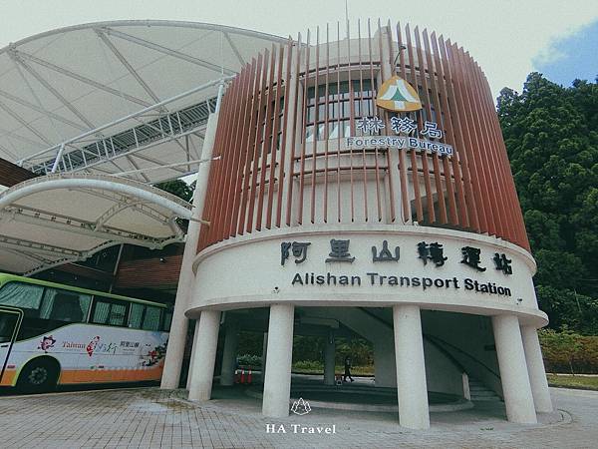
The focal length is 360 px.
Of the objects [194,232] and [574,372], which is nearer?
[194,232]

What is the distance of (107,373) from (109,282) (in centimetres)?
1135

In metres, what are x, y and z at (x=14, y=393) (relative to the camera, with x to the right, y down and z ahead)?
(-9.49, 5.64, 11.89)

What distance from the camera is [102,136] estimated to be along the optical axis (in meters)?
30.0

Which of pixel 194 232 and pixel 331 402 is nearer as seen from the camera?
pixel 331 402

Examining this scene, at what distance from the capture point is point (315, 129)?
1370 centimetres

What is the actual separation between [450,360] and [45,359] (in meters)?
16.7

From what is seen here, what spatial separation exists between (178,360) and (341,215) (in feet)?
32.5

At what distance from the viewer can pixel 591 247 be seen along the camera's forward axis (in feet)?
109

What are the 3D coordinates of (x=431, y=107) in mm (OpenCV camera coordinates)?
(5446, -4829, 14695)

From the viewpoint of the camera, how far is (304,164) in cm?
1345

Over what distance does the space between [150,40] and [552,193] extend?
3850cm

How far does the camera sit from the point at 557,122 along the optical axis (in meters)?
39.8

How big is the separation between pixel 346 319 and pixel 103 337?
11.1m

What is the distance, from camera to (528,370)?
13.2m

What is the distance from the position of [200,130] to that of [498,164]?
21495mm

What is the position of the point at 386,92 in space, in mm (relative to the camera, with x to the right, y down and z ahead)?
(3306, -5006, 13508)

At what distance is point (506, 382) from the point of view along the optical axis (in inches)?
434

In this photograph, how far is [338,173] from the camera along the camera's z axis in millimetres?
12633

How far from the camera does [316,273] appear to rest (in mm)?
11125

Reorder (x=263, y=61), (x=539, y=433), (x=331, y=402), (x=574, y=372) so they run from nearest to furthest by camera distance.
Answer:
(x=539, y=433)
(x=331, y=402)
(x=263, y=61)
(x=574, y=372)

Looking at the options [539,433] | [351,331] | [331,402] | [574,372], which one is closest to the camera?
[539,433]

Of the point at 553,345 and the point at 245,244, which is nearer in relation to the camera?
the point at 245,244
